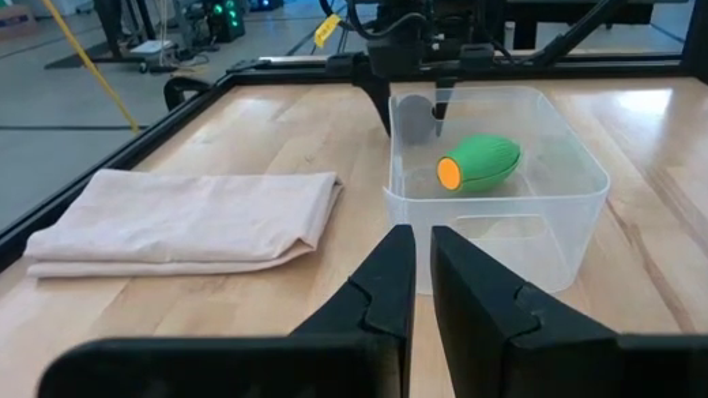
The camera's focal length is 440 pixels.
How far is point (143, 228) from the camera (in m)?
0.36
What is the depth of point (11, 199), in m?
1.98
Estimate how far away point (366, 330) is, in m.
0.06
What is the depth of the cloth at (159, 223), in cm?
36.5
